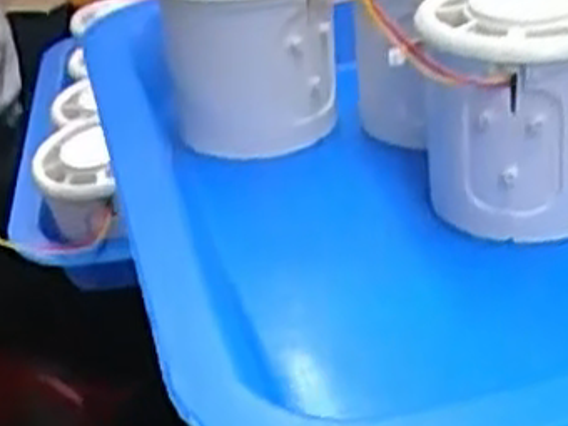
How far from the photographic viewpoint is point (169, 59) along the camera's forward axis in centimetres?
38.0

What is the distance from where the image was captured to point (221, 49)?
36.3cm

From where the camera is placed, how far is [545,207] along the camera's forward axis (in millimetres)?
317

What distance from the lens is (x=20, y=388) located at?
5.012 ft

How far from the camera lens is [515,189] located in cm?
31.6

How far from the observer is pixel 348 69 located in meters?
0.438

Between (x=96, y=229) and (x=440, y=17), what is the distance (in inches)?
9.95

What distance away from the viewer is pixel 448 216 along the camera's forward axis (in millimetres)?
337

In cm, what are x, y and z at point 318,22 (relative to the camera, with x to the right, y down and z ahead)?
(1.1, -5.9, 37.3)

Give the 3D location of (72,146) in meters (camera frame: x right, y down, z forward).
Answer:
(-0.095, -0.030, 0.552)

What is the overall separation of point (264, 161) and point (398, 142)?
0.042m

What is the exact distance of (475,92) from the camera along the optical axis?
0.303m

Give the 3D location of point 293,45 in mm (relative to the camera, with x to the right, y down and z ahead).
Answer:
(3, -50, 363)

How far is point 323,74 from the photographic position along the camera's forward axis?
0.378 m
